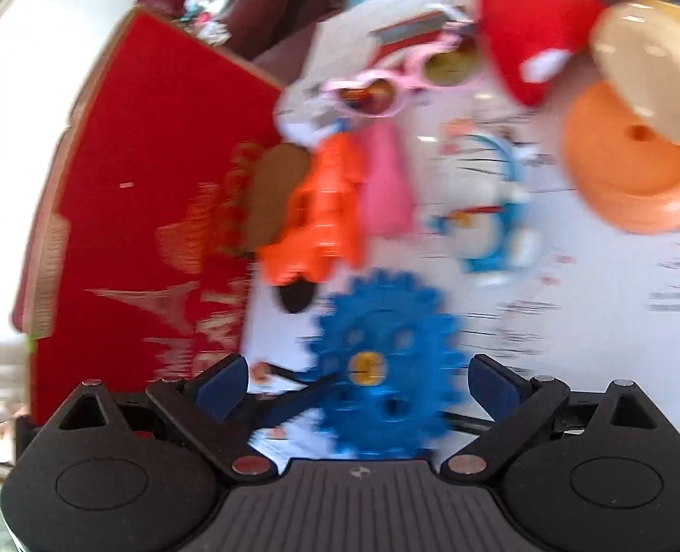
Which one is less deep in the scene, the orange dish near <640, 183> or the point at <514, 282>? the orange dish near <640, 183>
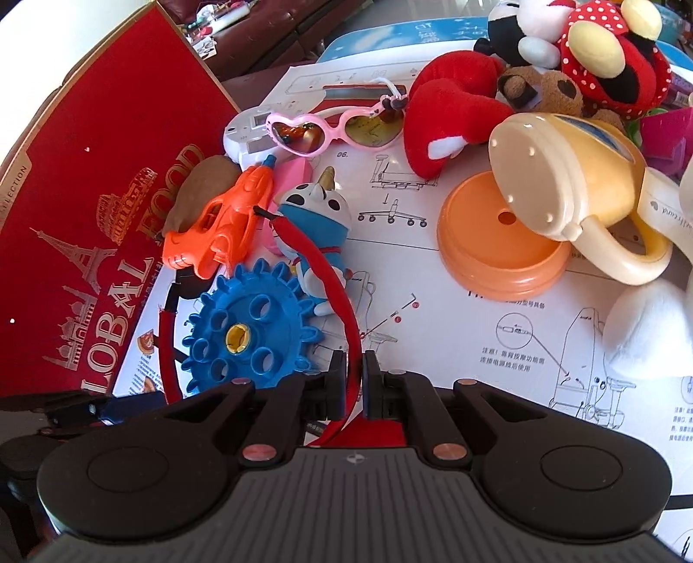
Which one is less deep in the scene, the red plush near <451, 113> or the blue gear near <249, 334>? the red plush
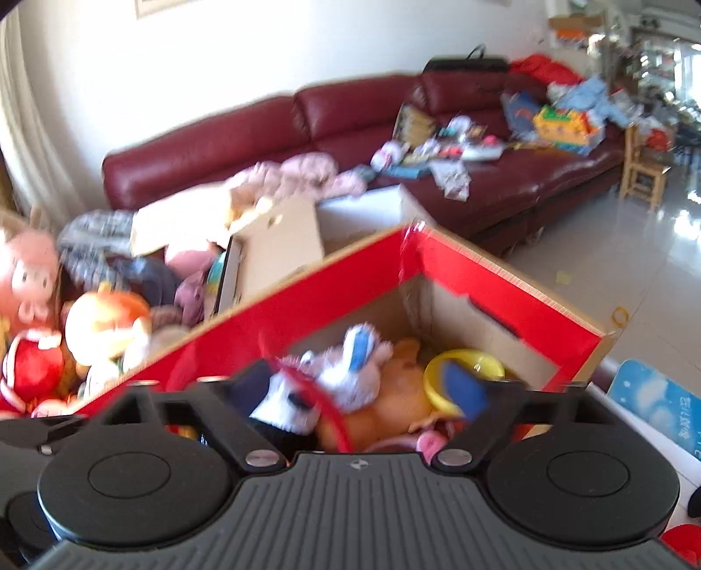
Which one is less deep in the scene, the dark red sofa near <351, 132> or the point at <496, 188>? the point at <496, 188>
